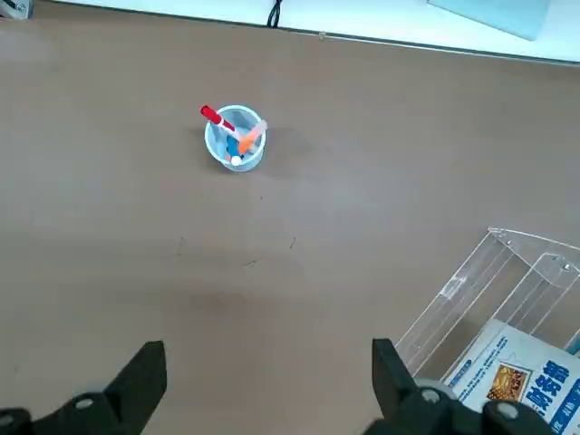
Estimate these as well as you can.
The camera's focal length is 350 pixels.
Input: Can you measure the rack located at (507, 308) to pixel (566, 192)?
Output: roughly 24.2 centimetres
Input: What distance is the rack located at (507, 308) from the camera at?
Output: roughly 63.7 centimetres
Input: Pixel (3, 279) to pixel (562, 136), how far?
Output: roughly 103.4 centimetres
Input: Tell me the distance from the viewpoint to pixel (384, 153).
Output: roughly 63.2 centimetres
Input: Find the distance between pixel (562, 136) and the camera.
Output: roughly 64.5 centimetres
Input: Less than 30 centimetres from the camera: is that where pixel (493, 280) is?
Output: no
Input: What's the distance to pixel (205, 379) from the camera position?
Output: roughly 61.5 centimetres
